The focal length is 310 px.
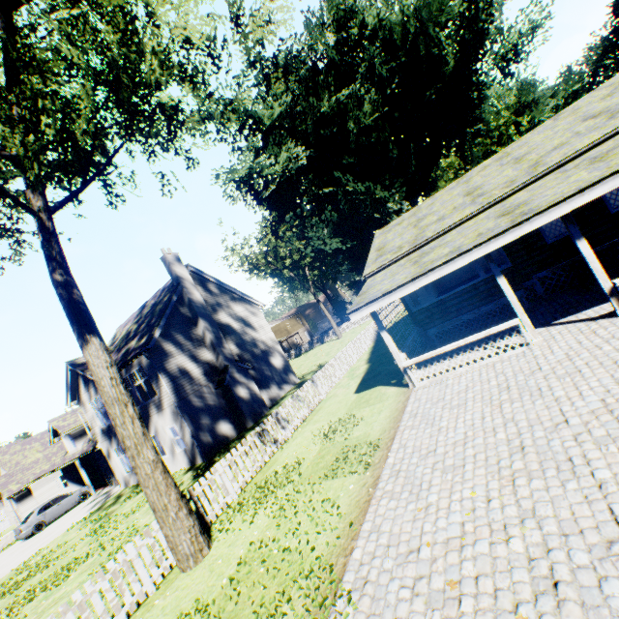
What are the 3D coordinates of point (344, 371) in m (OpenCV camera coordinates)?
(2.14, 3.78, 18.73)

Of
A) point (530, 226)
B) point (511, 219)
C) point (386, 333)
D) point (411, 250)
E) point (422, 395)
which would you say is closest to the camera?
point (530, 226)

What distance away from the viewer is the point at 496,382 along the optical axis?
828cm

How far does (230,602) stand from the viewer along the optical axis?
5.77 m

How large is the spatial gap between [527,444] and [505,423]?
91cm

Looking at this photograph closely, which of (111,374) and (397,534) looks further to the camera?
(111,374)

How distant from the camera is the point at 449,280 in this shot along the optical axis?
23.1 metres

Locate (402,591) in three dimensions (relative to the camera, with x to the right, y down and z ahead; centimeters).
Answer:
(128, 386, 424)

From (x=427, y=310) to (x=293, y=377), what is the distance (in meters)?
14.2

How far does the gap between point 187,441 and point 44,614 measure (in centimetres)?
804

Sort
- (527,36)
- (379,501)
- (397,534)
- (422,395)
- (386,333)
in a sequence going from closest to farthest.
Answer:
(397,534)
(379,501)
(422,395)
(386,333)
(527,36)

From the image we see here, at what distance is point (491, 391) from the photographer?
7.99 m

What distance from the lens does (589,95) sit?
1402 cm

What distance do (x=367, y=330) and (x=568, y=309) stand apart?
1452 cm

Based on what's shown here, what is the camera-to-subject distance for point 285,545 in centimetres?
647

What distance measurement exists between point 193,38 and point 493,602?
567 inches

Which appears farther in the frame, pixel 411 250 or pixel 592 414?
pixel 411 250

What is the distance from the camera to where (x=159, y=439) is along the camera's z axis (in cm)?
1820

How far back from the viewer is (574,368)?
7020 millimetres

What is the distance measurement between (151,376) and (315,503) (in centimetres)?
1338

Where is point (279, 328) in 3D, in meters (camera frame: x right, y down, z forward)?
(-6.84, 4.23, 69.44)

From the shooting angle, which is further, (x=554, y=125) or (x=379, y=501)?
(x=554, y=125)

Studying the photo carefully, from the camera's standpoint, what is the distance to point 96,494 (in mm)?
24188
